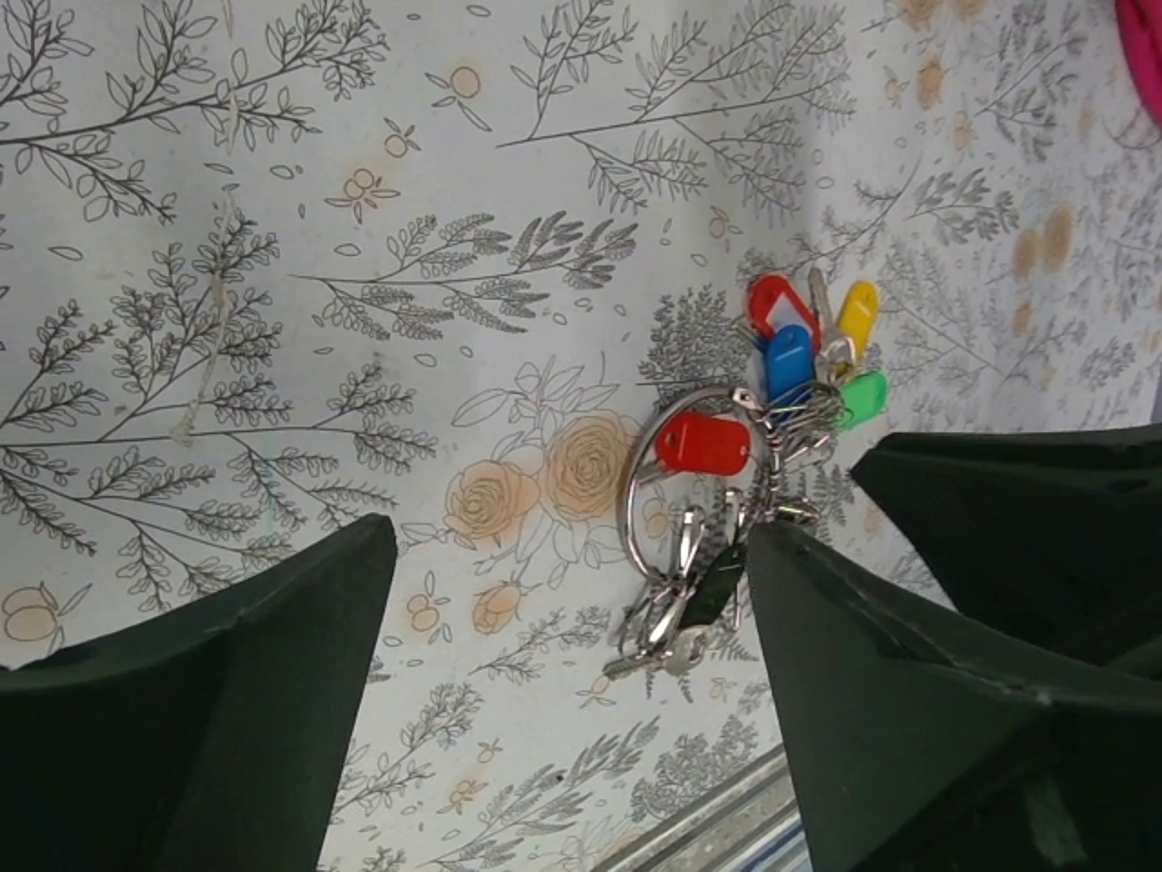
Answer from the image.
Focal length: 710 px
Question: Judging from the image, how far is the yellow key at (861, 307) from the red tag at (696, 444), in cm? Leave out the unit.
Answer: 11.3

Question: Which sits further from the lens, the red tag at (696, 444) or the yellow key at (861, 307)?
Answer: yellow key

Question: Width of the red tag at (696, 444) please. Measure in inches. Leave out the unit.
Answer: 0.9

